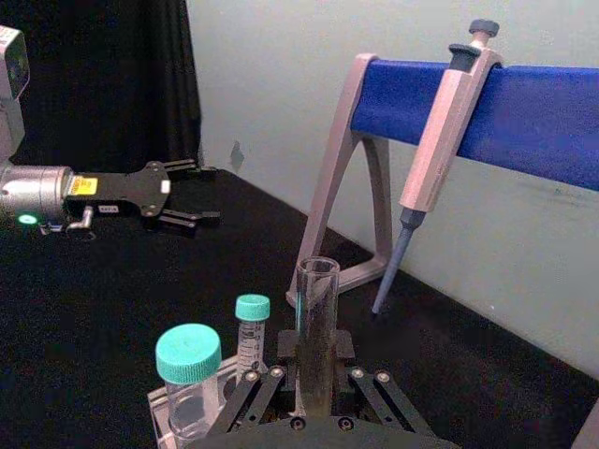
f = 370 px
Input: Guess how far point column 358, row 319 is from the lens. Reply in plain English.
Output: Maybe 0.414 meters.
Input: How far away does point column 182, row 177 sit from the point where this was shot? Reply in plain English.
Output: It's about 0.426 meters away.
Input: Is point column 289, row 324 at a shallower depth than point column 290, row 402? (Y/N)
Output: N.
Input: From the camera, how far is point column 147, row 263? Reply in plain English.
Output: I'd estimate 0.509 meters.
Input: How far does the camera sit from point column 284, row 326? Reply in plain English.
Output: It's 0.400 meters away.
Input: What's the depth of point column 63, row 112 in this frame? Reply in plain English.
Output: It's about 0.851 meters away.
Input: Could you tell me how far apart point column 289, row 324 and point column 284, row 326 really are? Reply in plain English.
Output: About 0.008 meters apart.
